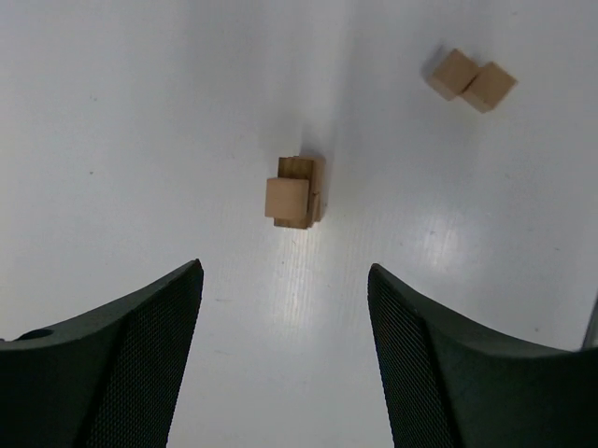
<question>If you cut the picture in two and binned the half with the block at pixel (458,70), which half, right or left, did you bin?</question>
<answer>Right.</answer>
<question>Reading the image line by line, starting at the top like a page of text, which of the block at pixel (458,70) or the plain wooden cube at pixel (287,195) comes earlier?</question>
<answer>The block.</answer>
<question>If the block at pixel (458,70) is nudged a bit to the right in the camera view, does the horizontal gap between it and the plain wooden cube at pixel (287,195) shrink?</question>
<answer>No.</answer>
